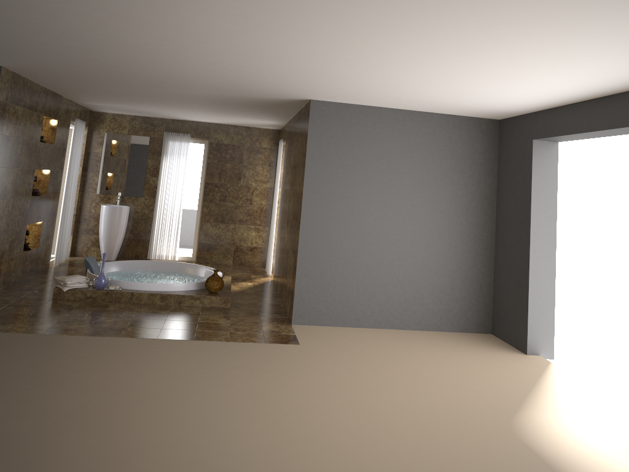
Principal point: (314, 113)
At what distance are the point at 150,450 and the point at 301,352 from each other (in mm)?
2119

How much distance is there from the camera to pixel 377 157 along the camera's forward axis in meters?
6.17

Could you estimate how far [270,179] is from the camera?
9.75 metres

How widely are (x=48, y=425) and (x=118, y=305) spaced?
2991mm

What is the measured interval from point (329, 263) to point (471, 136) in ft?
7.44

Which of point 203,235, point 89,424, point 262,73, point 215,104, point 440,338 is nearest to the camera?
point 89,424

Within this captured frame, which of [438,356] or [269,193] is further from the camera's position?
[269,193]

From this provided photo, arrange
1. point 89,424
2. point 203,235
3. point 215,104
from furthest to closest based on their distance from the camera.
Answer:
point 203,235 > point 215,104 > point 89,424

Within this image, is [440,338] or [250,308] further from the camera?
[250,308]

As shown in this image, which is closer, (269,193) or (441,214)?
(441,214)

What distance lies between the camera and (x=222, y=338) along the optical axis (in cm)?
508

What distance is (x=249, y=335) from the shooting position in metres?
5.24

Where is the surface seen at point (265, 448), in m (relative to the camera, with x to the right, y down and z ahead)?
(-0.28, 1.92, 3.05)

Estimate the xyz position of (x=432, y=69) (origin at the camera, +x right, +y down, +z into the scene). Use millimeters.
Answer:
(936, -349, 4203)

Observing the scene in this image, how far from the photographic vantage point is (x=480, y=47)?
349 cm

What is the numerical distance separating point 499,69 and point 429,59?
1.91 feet

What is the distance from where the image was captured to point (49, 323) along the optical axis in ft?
16.7

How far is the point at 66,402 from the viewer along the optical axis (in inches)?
135

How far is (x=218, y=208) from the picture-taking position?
9.53m

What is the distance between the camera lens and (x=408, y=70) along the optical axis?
14.2ft

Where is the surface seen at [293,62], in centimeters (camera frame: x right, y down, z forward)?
(-17, -42, 436)

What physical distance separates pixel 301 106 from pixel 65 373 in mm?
3864

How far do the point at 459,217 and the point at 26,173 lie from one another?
533cm
